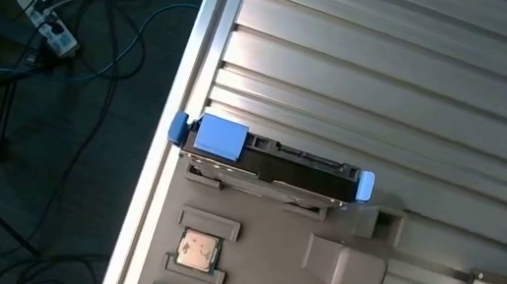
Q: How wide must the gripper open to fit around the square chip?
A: roughly 3.5 centimetres
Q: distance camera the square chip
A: Roughly 35.7 centimetres.
